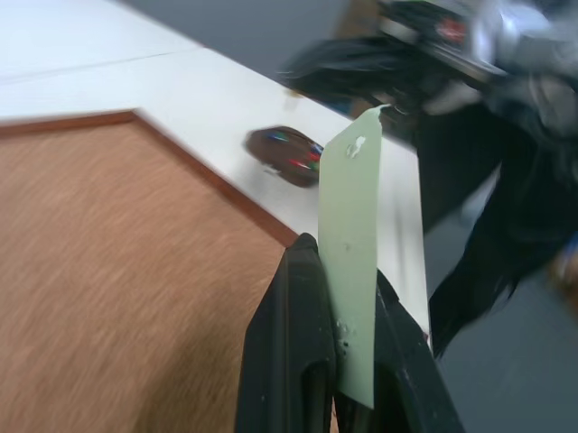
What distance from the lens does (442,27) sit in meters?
0.201

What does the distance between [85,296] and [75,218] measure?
0.167 ft

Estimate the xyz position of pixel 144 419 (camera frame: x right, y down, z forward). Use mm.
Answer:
(-52, 73, 128)

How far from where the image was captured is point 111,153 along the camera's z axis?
0.789 feet

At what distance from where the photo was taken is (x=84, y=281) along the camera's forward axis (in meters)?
0.160

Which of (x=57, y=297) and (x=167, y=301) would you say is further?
(x=167, y=301)

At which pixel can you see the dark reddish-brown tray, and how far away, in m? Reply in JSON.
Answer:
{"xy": [283, 155], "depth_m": 0.341}

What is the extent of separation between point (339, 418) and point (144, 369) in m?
0.105

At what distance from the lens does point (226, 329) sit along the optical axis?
0.171 m

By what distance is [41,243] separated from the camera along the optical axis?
0.544ft

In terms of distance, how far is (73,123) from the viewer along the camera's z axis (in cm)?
24.8

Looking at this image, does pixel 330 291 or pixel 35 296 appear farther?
pixel 35 296

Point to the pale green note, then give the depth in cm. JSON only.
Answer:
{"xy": [351, 237], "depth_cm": 7.0}

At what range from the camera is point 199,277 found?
7.47 inches

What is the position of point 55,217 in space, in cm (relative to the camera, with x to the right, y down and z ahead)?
(-11.8, 0.0, 18.0)

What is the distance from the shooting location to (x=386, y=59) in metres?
0.200

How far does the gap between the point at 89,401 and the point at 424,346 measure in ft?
0.397

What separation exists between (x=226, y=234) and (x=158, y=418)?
11.5 cm

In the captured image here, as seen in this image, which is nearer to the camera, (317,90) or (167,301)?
(167,301)
